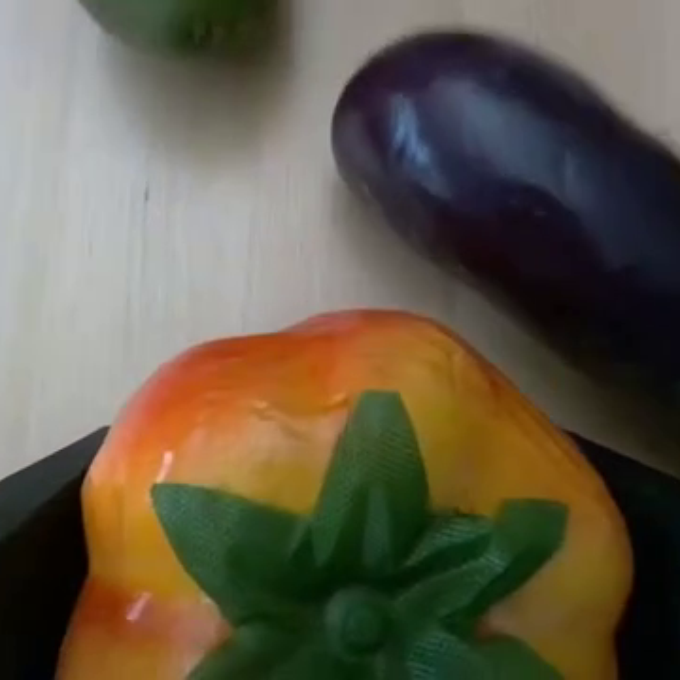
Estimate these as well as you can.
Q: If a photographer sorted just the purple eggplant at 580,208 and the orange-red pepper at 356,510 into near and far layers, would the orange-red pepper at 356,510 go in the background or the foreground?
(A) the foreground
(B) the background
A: A
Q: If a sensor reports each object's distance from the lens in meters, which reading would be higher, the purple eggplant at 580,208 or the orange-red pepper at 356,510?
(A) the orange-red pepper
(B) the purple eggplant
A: B
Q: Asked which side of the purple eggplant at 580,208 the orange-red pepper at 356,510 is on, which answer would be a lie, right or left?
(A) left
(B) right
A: B
